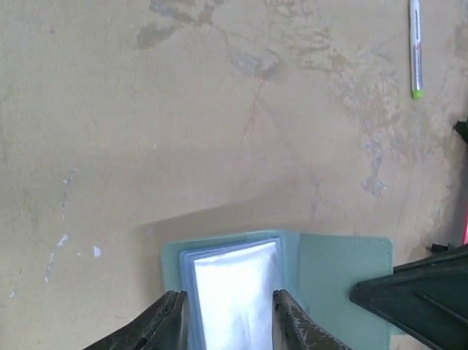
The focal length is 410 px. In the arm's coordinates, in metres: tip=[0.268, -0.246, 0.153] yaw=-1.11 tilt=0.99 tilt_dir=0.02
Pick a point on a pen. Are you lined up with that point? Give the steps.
Pen: at (413, 43)
Spot straight below the gripper: (119, 272)
Gap right in the picture ≈ 0.302 m
Gap up in the picture ≈ 0.232 m
Picture right, in the arm's axes = (cos(yaw), sin(yaw)) = (cos(-1.11), sin(-1.11)) = (0.445, -0.896)
Picture up, in the arm's axes = (-sin(yaw), cos(yaw)) = (0.896, 0.445)
Move = gap right × picture right + gap up × picture up = 0.302 × (0.445, -0.896) + 0.232 × (0.896, 0.445) = (0.342, -0.167) m
Target = tip + move = (0.268, -0.246) + (0.342, -0.167) = (0.610, -0.413) m
Distance to move = √(0.342² + (-0.167)²) = 0.381 m
Lined up (within 0.02 m)? 0.381 ≥ 0.02, so no
